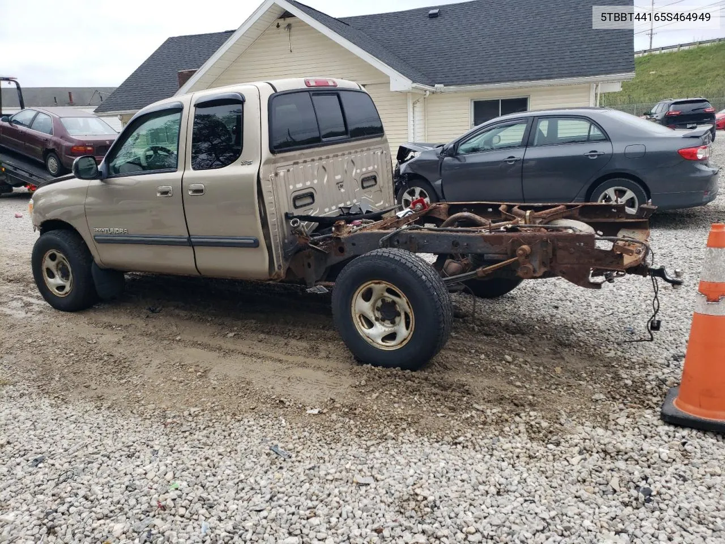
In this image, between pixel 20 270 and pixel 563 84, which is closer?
pixel 20 270

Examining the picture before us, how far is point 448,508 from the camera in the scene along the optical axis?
2.77 m

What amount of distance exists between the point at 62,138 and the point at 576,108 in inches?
442

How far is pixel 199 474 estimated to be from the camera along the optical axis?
3.14 m

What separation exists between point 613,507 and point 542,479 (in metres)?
0.34

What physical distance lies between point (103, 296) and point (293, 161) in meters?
2.69

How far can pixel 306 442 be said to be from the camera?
3379 millimetres

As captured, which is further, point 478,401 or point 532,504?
point 478,401

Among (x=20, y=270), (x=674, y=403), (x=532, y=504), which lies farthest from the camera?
(x=20, y=270)

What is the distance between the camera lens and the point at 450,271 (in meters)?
4.73

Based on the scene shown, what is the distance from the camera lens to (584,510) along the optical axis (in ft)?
8.89

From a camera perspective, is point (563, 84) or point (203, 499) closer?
point (203, 499)

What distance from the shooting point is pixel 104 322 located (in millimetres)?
5641

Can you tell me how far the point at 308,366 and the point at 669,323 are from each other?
2.96 metres

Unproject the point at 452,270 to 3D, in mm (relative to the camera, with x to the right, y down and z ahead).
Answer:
(722, -16, 4719)

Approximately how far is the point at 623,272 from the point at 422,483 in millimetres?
2009

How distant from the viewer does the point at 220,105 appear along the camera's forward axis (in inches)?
183

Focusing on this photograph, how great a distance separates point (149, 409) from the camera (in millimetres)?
3902

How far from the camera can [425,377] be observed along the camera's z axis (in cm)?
400

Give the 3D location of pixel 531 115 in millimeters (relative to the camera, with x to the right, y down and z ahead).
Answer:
(2508, -2323, 8703)

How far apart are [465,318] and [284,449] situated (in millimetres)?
2339

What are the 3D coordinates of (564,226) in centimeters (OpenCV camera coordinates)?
(145, -33, 421)

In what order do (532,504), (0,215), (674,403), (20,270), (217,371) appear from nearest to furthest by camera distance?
(532,504)
(674,403)
(217,371)
(20,270)
(0,215)
